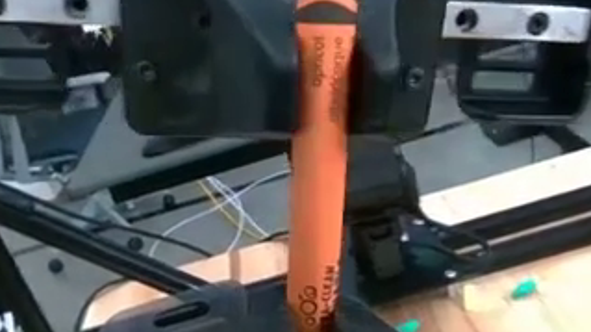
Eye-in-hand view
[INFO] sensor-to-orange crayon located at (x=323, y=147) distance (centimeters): 9.2
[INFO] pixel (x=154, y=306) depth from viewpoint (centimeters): 57.7
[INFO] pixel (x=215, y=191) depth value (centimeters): 308.1
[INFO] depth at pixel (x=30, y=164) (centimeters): 268.1
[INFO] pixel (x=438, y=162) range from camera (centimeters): 277.8
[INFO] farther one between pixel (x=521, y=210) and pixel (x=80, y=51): pixel (x=521, y=210)
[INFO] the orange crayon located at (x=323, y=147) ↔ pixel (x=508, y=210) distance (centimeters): 61.5
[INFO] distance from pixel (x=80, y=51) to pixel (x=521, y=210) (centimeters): 58.2
